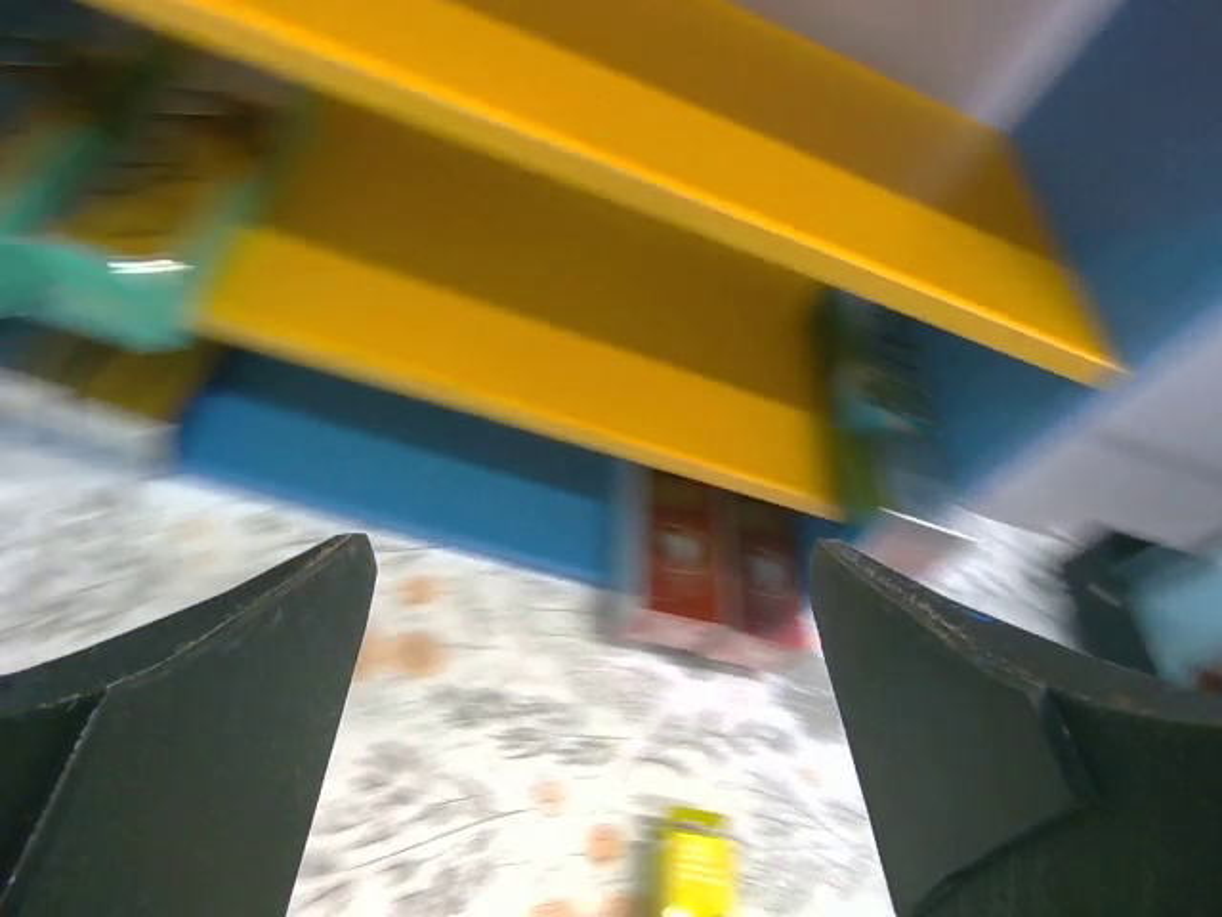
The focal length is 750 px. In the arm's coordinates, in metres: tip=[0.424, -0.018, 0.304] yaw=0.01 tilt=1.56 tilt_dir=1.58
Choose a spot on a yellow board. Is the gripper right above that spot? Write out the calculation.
Yellow board: pixel (413, 266)
Where the gripper would land: (373, 853)
Offset right in the picture ≈ -0.048 m (as if seen from straight overhead; perspective puts the point's pixel right of the landing spot)
Offset up in the picture ≈ 0.241 m
Picture right, in the arm's axes = (cos(yaw), sin(yaw)) = (cos(0.01), sin(0.01)) = (1.000, 0.010)
Picture up, in the arm's axes = (-sin(yaw), cos(yaw)) = (-0.010, 1.000)
Move = offset right × picture right + offset up × picture up = -0.048 × (1.000, 0.010) + 0.241 × (-0.010, 1.000) = (-0.050, 0.241) m
New position = tip + move = (0.424, -0.018) + (-0.050, 0.241) = (0.374, 0.223) m
Length of the move = √((-0.050)² + 0.241²) = 0.246 m
Lined up (within 0.02 m)? 0.246 ≥ 0.02, so no
